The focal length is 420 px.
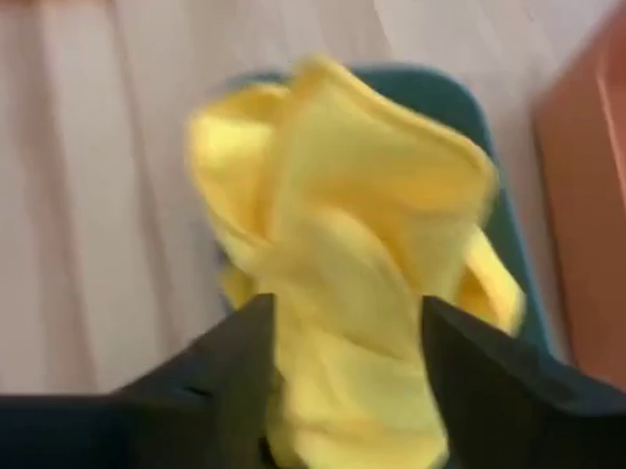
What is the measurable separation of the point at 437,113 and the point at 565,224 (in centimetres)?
13.4

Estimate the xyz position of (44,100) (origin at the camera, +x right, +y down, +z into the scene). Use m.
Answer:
(-0.165, -0.083, 0.259)

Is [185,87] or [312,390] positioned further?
[185,87]

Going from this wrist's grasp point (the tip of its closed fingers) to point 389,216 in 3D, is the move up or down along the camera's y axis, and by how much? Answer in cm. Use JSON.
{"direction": "up", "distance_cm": 2.6}

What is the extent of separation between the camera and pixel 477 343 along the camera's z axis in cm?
7.7

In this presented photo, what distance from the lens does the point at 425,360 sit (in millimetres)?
99

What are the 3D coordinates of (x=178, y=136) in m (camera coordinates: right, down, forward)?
(-0.085, -0.062, 0.268)

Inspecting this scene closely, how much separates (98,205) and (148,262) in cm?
4.6

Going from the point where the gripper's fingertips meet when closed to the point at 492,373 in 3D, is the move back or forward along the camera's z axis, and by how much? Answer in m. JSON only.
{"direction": "back", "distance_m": 0.038}

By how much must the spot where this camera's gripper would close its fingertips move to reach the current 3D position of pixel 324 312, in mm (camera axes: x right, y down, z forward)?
(-6, 12, 62)

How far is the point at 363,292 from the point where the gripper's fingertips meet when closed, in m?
0.052

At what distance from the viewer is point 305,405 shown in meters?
0.174

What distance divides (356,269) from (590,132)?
0.622 feet

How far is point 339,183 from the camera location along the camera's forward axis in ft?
0.529

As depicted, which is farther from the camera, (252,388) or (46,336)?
(46,336)

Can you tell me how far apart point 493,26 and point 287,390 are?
12.63 inches

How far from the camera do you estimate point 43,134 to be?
25.4 cm

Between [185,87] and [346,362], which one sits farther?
[185,87]

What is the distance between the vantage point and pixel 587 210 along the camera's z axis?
261mm

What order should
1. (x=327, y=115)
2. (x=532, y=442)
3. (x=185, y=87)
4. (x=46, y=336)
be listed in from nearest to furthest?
(x=532, y=442) < (x=327, y=115) < (x=46, y=336) < (x=185, y=87)

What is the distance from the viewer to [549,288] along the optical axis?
0.934 feet

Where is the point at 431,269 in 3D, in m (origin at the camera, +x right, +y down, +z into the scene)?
(0.043, 0.013, 0.154)

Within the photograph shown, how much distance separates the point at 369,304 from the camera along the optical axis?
0.529 ft

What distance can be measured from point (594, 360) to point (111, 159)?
323 millimetres

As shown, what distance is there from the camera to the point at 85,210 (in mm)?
246

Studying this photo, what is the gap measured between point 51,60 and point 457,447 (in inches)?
12.13

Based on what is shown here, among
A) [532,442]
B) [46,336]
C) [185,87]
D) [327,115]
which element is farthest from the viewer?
[185,87]
